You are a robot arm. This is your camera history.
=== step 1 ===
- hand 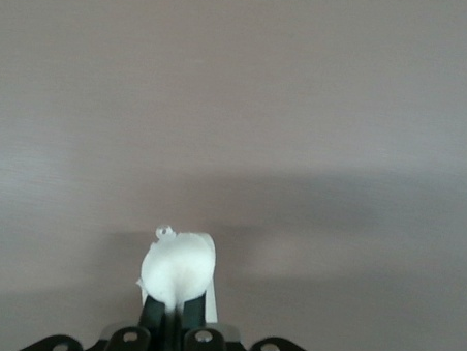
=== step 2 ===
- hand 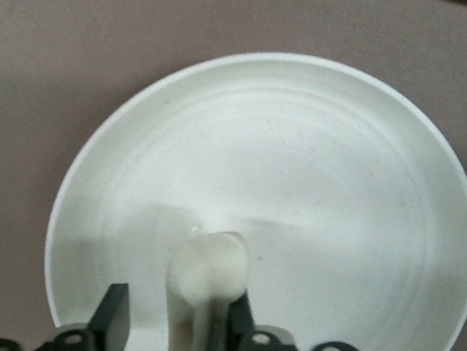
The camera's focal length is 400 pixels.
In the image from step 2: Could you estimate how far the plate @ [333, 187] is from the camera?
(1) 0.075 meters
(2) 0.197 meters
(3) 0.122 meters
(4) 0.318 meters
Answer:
2
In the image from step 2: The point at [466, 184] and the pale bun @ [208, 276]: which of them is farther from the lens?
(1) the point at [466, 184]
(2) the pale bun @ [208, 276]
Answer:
1
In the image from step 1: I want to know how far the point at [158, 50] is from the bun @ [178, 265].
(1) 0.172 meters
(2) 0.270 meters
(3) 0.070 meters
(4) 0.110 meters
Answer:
4
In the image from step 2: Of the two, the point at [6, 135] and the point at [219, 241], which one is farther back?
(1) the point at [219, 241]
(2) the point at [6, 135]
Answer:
2
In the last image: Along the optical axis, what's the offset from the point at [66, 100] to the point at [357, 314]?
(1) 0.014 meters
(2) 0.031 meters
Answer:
2
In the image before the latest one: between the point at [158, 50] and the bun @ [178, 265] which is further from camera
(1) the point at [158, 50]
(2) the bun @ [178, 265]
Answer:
1
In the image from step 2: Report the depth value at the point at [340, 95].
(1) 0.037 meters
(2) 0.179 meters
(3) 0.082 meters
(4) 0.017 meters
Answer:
2
